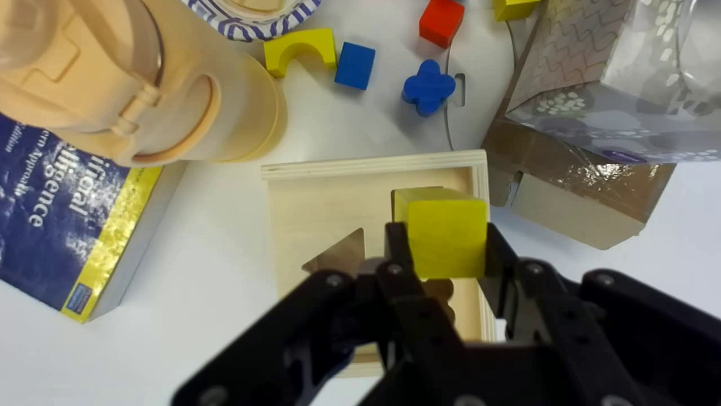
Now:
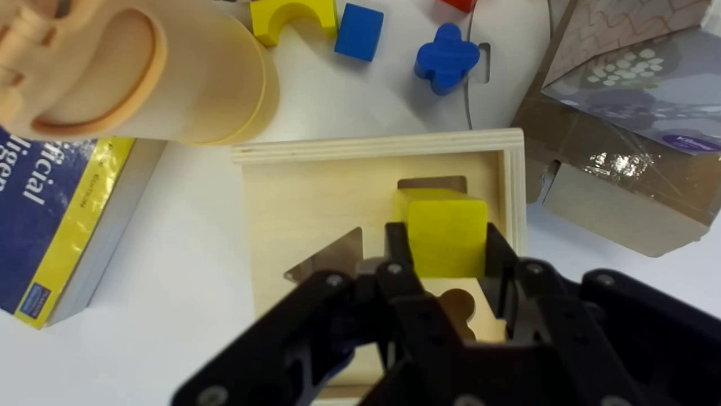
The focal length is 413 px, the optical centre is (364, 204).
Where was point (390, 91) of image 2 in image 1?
[381, 114]
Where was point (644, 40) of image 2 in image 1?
[570, 86]
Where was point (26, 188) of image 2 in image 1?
[71, 202]
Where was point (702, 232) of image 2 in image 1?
[640, 227]
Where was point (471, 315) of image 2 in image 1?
[448, 299]
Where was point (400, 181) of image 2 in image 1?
[391, 191]
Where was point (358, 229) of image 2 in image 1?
[360, 229]
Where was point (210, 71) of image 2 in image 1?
[243, 108]
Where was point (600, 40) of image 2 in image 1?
[544, 80]
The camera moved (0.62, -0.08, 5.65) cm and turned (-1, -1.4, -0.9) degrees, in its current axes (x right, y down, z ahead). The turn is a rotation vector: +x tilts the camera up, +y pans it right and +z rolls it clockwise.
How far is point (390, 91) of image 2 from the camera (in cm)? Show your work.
Same point in image 1: (381, 114)
Lens distortion: small
With the camera's turn undone = (381, 114) rotated by (1, 1.4, 0.9) degrees = (393, 107)
Disparity in y = 107 − 91 = 16 px
Pixels from centre = 107 − 204 = -97 px
Depth = (focal length × move down − pixels from centre × move ahead) / disparity = (413 × (-0.08) − (-97) × 5.65) / 16 = (-33.04 − (-548.05)) / 16 = 515.01 / 16 = 32.2 cm
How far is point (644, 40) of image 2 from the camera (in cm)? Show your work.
Same point in image 1: (570, 86)
Lens distortion: small
With the camera's turn undone = (570, 86) rotated by (1, 1.4, 0.9) degrees = (586, 80)
Disparity in x = 586 − 644 = -58 px
Pixels from centre = 586 − 364 = 222 px
Depth = (focal length × move right − pixels from centre × move ahead) / disparity = (413 × 0.62 − 222 × 5.65) / (-58) = (256.06 − 1254.3) / (-58) = -998.24 / (-58) = 17.2 cm
